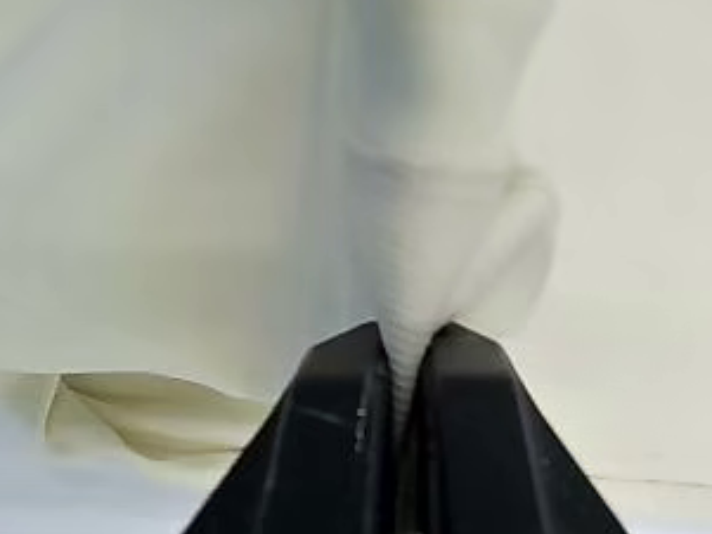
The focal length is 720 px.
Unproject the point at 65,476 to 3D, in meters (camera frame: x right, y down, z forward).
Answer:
(-0.070, 0.051, 0.177)

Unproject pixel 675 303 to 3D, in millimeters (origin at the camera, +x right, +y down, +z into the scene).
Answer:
(87, 10, 188)

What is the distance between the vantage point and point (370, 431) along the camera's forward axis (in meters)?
0.07

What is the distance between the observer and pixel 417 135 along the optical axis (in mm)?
82

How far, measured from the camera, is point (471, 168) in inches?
3.29

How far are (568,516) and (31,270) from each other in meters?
0.15

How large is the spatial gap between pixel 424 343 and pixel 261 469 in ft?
0.07

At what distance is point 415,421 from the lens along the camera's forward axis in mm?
77

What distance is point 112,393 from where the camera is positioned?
0.17m

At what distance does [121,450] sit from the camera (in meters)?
0.17

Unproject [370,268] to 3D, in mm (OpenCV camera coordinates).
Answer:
(2, 0, 81)

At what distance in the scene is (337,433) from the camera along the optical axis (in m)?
0.07

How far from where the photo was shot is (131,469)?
0.18 metres

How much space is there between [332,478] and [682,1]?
194 mm

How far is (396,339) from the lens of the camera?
7.8 centimetres
